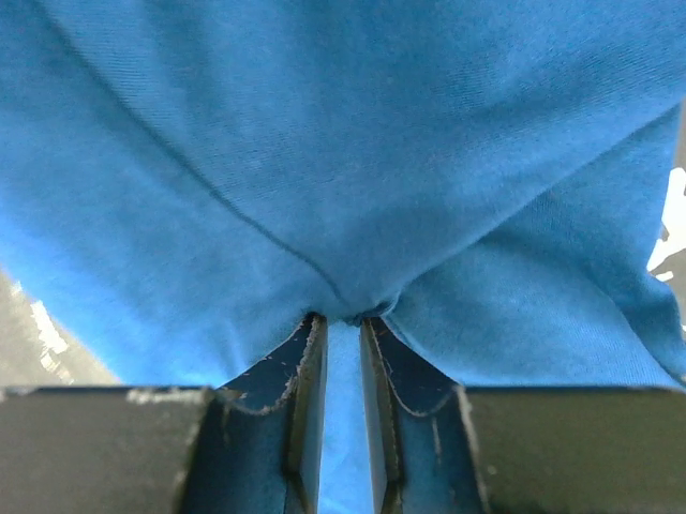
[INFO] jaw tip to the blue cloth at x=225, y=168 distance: 6 cm.
